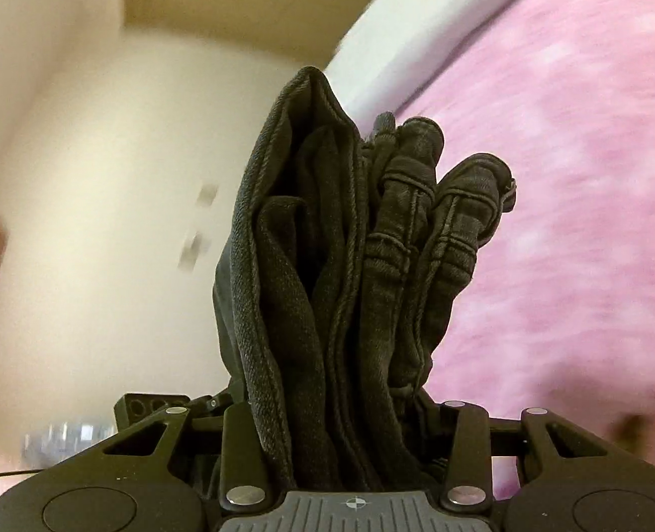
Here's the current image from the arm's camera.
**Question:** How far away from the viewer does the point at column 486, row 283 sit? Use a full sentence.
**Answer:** Measured from the camera, the point at column 486, row 283 is 45.6 cm away.

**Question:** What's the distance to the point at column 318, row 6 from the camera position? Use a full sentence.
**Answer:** The distance from the camera to the point at column 318, row 6 is 189.7 cm.

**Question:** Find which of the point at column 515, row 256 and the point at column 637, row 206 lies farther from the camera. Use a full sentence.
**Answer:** In terms of distance to the camera, between the point at column 515, row 256 and the point at column 637, row 206 the larger belongs to the point at column 515, row 256.

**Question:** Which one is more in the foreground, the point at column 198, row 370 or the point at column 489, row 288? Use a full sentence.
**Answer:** Of the point at column 198, row 370 and the point at column 489, row 288, the shallower in depth is the point at column 489, row 288.

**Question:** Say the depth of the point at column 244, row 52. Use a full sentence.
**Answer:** The camera sees the point at column 244, row 52 at a depth of 225.8 cm.

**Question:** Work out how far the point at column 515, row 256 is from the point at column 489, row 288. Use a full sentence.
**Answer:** Measured in 3D, the distance from the point at column 515, row 256 to the point at column 489, row 288 is 5.6 cm.

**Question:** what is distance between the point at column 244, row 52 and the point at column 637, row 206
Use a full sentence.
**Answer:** Going straight from the point at column 244, row 52 to the point at column 637, row 206 covers 260.5 cm.

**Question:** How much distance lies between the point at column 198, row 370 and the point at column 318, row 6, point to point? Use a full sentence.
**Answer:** The real-world distance between the point at column 198, row 370 and the point at column 318, row 6 is approximately 219.3 cm.

